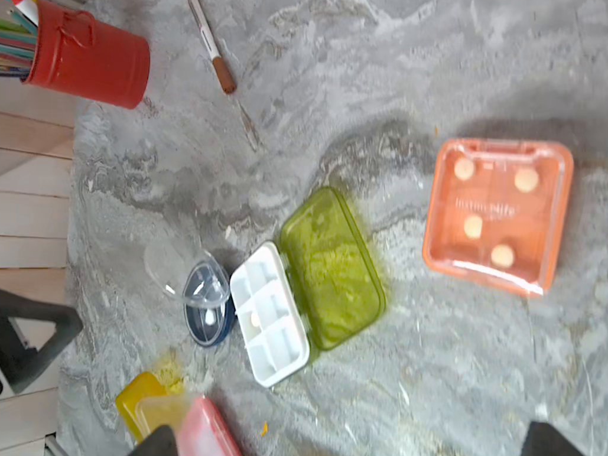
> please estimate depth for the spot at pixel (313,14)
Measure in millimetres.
320 millimetres from the camera.
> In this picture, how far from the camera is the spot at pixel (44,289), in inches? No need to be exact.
It's 30 inches away.
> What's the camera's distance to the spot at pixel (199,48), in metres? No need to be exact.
The spot at pixel (199,48) sits about 0.45 metres away.
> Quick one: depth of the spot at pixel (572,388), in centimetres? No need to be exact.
18 centimetres.
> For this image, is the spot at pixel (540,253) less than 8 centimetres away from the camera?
no
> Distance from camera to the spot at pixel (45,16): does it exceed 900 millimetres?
no
